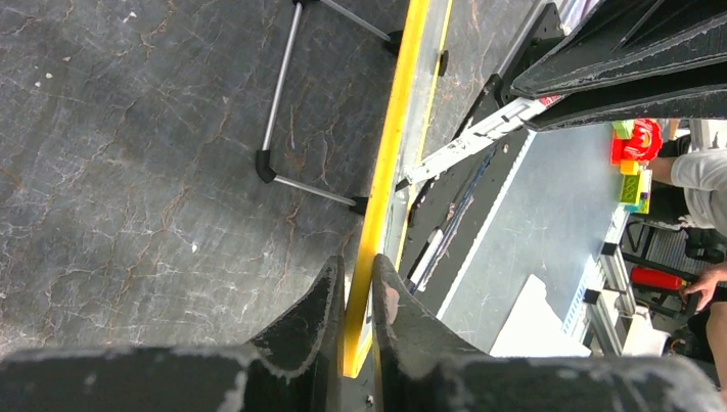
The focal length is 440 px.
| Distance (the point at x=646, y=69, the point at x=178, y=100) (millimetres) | 260 |
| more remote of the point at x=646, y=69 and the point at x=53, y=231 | point at x=53, y=231 |
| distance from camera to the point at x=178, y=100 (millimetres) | 290 |
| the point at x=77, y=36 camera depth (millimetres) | 248 |
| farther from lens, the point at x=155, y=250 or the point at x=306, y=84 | point at x=306, y=84 |
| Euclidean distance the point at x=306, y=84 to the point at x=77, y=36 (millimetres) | 159 |
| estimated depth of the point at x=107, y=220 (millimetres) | 268 |
